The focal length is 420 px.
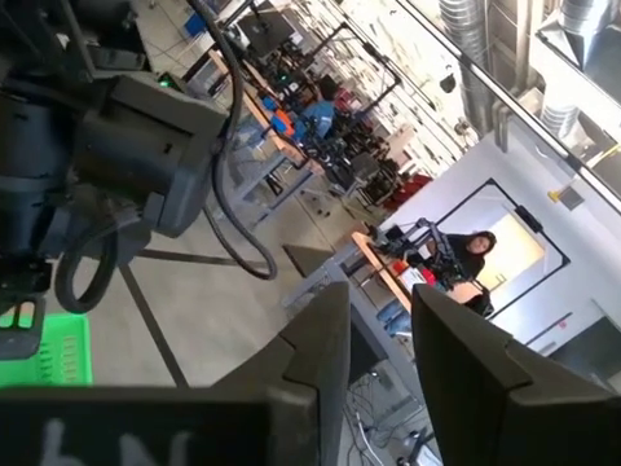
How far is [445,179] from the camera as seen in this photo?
4.67m

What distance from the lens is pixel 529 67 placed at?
139.49 inches

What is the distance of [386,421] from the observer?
2975 mm

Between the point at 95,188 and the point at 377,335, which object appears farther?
the point at 377,335

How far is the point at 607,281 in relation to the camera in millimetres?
4024

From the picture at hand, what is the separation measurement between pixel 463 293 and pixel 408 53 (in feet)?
10.01

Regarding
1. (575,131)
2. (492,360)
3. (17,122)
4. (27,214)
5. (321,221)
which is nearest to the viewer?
(492,360)

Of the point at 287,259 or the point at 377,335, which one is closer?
the point at 377,335

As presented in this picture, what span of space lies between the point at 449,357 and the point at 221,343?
239.0 centimetres

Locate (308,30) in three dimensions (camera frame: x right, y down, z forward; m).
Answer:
(-0.010, -2.179, 4.449)

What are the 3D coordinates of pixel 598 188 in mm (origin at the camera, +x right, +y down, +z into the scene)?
(2076, -321, 2827)

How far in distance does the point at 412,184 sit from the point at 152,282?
353.0 centimetres

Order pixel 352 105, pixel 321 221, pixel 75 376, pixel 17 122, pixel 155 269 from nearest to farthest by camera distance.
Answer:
pixel 17 122 < pixel 75 376 < pixel 155 269 < pixel 352 105 < pixel 321 221

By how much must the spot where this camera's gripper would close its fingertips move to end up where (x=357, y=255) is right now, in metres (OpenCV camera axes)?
(0.356, 0.157, 3.103)

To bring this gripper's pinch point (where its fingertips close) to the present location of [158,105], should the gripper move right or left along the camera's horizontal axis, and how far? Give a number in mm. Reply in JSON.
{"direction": "left", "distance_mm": 104}

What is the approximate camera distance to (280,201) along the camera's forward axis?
360.2cm

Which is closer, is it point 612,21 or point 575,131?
point 612,21

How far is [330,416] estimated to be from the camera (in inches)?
2.91

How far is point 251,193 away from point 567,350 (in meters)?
3.63

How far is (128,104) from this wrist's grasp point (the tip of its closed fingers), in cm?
19.9

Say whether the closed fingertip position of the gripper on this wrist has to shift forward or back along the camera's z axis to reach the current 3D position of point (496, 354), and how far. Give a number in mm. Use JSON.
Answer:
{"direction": "back", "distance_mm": 44}

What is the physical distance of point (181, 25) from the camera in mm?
4985

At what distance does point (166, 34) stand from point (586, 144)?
4475 millimetres

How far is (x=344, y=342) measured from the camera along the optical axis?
0.08 meters

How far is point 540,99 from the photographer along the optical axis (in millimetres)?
3669

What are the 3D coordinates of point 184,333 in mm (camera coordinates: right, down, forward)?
(-637, 511, 2170)

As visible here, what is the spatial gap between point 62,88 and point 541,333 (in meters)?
4.95
